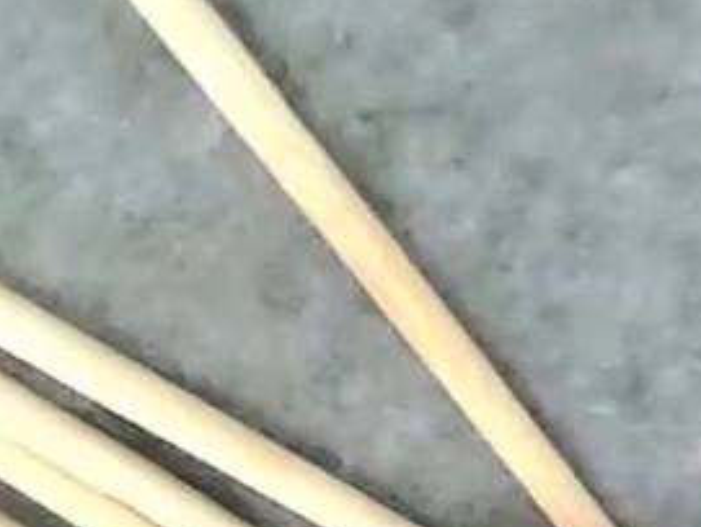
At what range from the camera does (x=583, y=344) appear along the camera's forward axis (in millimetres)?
139

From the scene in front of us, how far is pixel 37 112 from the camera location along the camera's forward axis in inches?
5.14

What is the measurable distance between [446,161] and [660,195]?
0.083 feet

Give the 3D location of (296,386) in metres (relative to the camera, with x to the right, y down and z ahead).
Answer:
(-0.006, 0.014, 0.139)

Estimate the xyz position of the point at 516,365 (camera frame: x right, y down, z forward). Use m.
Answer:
(0.020, 0.012, 0.140)

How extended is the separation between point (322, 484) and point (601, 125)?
54mm

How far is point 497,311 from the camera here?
0.138m

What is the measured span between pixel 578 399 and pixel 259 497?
0.041m

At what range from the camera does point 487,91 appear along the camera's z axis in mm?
130

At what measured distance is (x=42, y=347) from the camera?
13.5 cm

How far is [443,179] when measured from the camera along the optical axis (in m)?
0.133

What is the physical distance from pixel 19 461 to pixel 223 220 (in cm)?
3.8

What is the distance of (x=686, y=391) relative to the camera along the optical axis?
0.464 ft

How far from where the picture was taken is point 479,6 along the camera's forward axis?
0.127m

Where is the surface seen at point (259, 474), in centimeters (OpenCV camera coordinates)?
(-1.1, 2.5, 14.0)

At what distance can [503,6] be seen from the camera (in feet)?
0.418

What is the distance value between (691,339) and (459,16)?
4.7 cm

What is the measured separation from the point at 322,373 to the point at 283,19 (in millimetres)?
40
